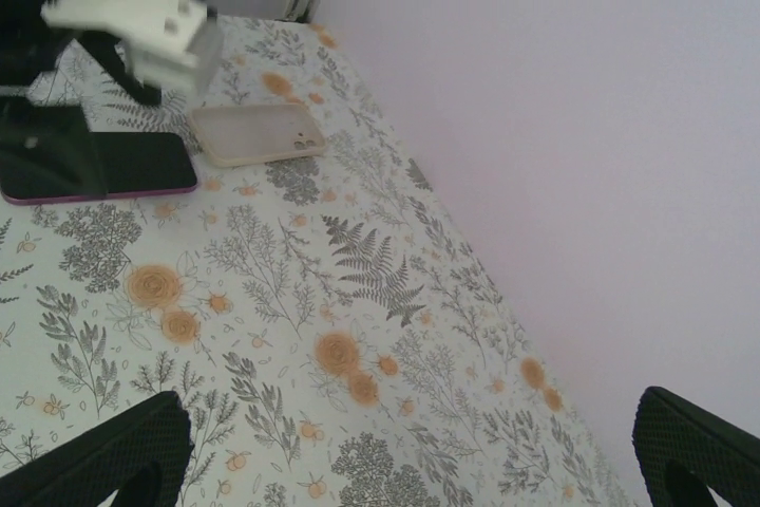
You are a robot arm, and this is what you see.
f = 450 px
sideways offset the phone located at 146,161 vs gripper
A. left: 25.9 centimeters
B. right: 25.9 centimeters
A. left: 25.9 centimeters
How far ahead of your fingertips is the phone located at 146,161, counting only the way the gripper faces?
A. 76.0 centimeters
B. 34.6 centimeters
B. 34.6 centimeters
